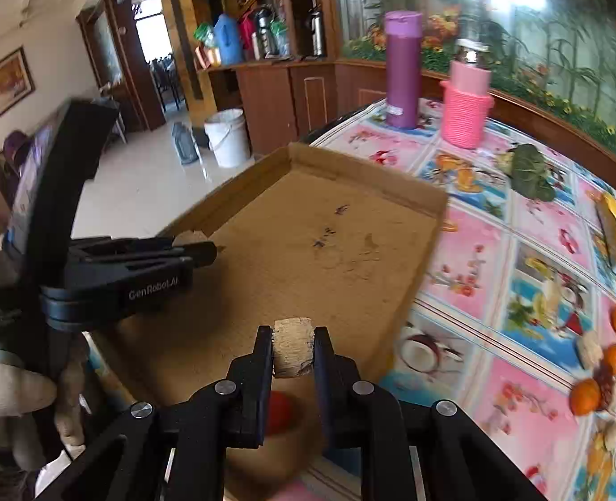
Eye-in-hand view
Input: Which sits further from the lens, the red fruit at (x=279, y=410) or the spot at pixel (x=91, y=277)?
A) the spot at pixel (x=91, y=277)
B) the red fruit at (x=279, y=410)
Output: B
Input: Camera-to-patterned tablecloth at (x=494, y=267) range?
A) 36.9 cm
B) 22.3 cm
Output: B
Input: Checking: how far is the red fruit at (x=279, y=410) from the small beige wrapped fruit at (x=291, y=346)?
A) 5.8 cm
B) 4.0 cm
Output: A
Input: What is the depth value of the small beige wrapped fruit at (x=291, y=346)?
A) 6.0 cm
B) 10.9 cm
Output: B
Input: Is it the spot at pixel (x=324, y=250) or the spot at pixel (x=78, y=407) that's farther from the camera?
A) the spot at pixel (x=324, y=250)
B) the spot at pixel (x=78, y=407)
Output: A
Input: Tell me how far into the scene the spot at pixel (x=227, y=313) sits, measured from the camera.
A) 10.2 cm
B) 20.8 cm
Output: B
